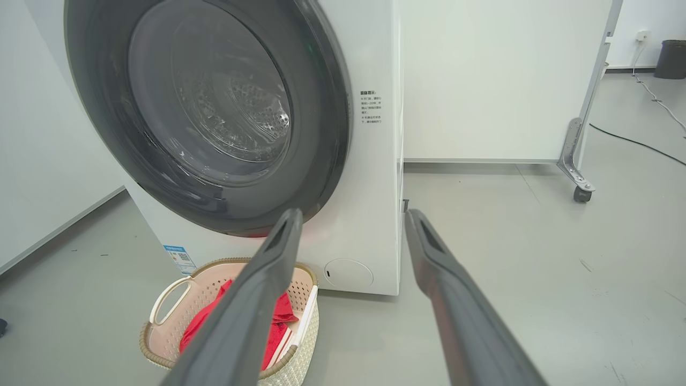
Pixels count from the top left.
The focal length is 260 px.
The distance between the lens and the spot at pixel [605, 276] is 576 millimetres.
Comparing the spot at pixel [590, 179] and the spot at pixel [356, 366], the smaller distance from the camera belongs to the spot at pixel [356, 366].
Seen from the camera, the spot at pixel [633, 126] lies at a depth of 1235 millimetres.
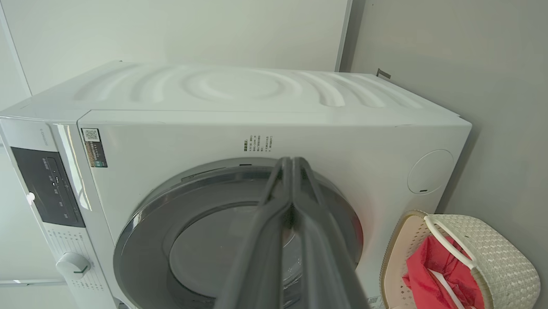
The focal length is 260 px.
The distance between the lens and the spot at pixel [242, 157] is 407 millimetres.
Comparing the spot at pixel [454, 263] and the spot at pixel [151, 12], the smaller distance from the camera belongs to the spot at pixel [454, 263].
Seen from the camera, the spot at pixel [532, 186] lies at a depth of 385 millimetres.
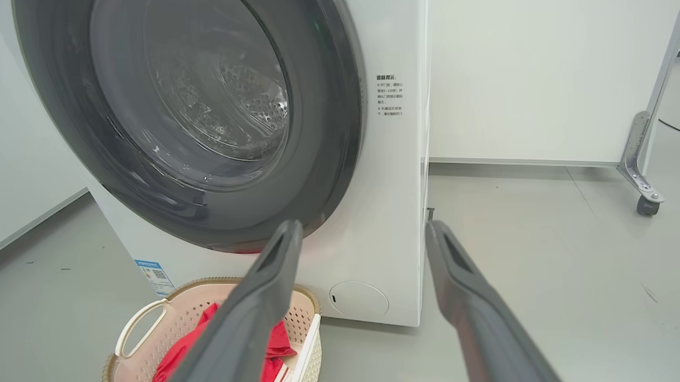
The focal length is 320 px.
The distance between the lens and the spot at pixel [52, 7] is 393 millimetres.
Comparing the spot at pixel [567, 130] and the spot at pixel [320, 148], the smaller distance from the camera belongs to the spot at pixel [320, 148].
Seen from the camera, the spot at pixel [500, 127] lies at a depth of 919 millimetres.
